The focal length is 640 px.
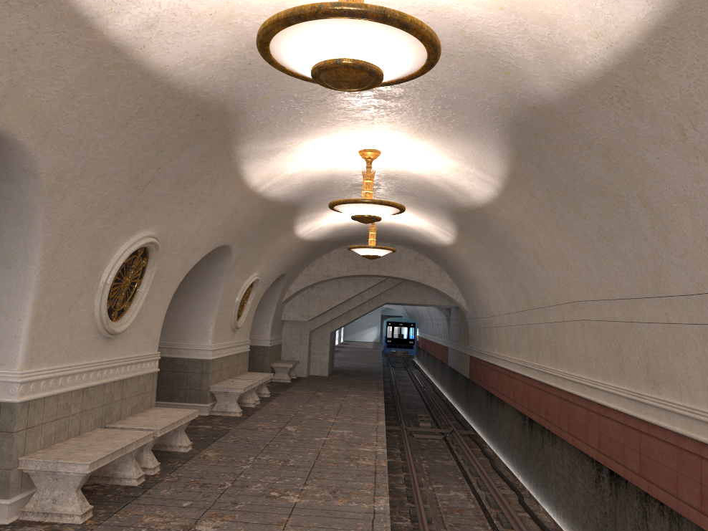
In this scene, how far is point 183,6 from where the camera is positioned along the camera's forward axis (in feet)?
13.4

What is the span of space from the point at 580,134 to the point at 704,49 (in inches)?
71.6

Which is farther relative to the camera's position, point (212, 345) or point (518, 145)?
point (212, 345)

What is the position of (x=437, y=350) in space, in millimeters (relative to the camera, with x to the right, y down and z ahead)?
(3747, 3828, 28564)

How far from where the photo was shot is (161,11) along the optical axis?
4036mm

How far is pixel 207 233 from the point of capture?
8675 millimetres

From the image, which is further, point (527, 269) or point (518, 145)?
point (527, 269)

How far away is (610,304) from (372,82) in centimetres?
456

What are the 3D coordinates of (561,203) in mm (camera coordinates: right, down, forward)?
(2196, -653, 6742)

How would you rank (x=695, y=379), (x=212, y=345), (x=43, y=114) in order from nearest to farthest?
1. (x=43, y=114)
2. (x=695, y=379)
3. (x=212, y=345)

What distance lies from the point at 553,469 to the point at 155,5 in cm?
855

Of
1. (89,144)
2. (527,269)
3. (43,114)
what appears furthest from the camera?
(527,269)

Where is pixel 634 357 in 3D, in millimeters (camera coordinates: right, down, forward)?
(2845, 937, 6465)

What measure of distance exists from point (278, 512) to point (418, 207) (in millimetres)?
6888

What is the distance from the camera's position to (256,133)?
6778 mm

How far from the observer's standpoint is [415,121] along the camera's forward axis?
690cm

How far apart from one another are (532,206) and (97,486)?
5660 millimetres

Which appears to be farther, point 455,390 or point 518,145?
point 455,390

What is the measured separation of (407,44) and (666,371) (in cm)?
413

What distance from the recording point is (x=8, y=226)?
16.5 feet

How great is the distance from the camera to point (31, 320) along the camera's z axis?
531cm

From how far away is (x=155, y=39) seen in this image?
4288 millimetres

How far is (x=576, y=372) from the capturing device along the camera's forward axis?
8.41 meters
